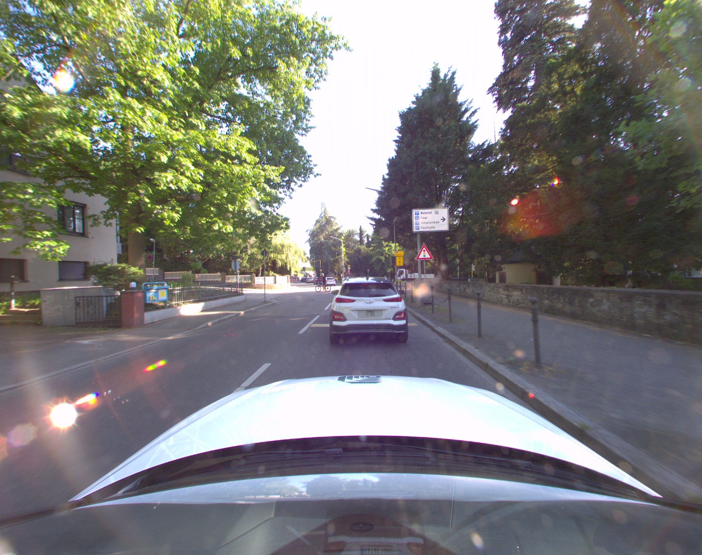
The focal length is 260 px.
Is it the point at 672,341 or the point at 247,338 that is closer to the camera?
the point at 672,341

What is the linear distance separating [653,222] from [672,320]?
5.36m

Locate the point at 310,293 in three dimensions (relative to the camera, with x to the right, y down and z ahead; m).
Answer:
(-4.08, 1.57, 23.77)

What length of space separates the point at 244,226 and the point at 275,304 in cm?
638

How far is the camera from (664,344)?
461cm

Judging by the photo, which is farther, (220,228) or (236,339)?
(220,228)

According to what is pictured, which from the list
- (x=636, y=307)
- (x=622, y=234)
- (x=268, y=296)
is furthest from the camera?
(x=268, y=296)

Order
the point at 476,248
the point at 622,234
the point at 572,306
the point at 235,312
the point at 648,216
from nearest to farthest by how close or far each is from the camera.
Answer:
the point at 572,306 < the point at 648,216 < the point at 622,234 < the point at 235,312 < the point at 476,248

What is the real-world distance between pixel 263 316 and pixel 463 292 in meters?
11.0

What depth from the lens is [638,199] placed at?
27.9ft

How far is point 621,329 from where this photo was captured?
19.3ft

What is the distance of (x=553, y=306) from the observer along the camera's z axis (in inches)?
317

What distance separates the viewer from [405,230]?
22444 millimetres

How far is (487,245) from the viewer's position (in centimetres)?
1290

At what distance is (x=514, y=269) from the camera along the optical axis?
1805cm

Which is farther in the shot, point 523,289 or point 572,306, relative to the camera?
point 523,289

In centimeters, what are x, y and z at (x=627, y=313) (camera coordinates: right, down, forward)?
(601, 82, 581)

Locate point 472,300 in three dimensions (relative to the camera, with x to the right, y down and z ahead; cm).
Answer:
(584, 120, 1321)

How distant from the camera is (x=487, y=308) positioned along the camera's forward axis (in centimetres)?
1006

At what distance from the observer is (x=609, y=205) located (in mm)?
9207

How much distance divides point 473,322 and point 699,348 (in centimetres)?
401

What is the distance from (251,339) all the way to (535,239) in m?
12.4

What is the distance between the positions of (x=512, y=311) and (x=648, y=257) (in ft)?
15.7
